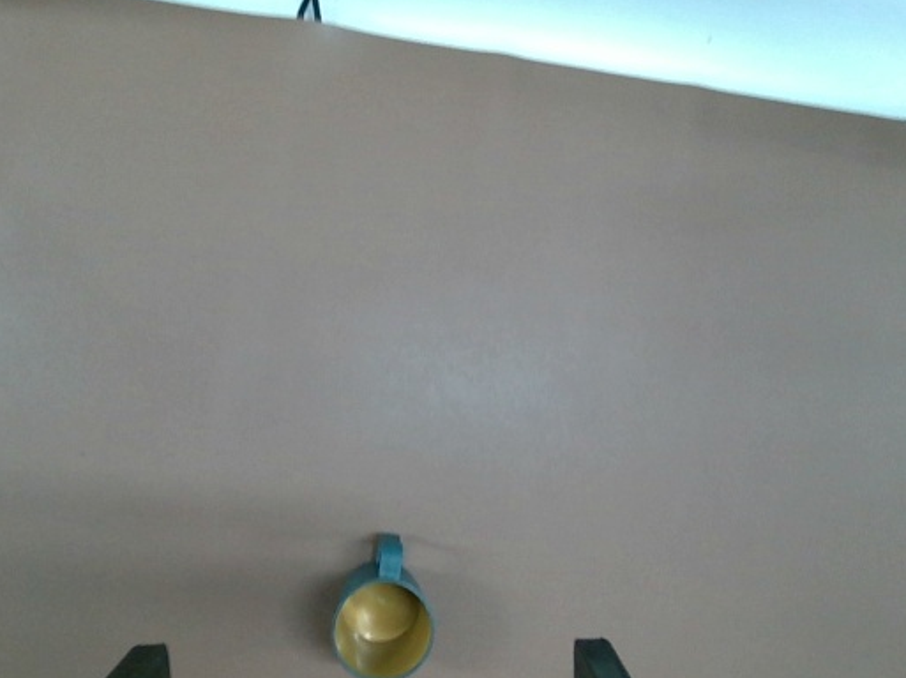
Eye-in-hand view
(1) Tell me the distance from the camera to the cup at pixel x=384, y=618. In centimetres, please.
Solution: Measured from the camera, the cup at pixel x=384, y=618 is 62.1cm away.
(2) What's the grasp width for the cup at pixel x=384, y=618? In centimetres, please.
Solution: The estimated width of the cup at pixel x=384, y=618 is 8.5cm.
